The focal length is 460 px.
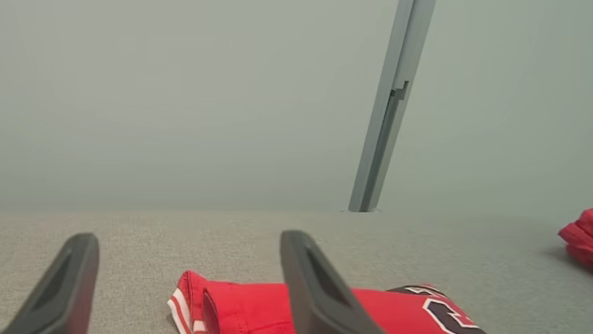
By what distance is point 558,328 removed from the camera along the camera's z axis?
0.434 metres

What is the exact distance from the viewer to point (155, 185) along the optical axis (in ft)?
2.601

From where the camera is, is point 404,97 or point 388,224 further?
point 404,97

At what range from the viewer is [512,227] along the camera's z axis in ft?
2.216

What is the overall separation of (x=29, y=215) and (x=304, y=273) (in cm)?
46.9

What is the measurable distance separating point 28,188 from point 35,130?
0.106m

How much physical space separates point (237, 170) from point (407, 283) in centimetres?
45.5

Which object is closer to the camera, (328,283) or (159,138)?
(328,283)

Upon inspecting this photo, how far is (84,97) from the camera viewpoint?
0.692m

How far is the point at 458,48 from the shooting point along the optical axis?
93.9 centimetres

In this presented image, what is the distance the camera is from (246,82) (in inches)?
31.21

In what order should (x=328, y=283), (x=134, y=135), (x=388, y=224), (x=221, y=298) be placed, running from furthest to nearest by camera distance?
(x=134, y=135) → (x=388, y=224) → (x=221, y=298) → (x=328, y=283)

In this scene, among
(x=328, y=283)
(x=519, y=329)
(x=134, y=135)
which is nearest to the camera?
(x=328, y=283)

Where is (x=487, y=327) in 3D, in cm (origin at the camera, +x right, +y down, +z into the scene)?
(15.3, 13.1, 41.0)

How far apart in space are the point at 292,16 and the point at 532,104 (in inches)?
21.69

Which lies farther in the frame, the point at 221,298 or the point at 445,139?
the point at 445,139

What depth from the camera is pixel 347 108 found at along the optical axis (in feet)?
2.910

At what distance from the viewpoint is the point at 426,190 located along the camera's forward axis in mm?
1040

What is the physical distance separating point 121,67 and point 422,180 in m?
0.649

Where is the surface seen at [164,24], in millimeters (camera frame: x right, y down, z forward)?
(-204, -223, 704)

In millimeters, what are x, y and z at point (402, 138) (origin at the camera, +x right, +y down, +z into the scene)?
(201, -54, 974)

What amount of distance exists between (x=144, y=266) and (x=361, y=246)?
0.234 meters

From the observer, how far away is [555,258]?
1.947ft
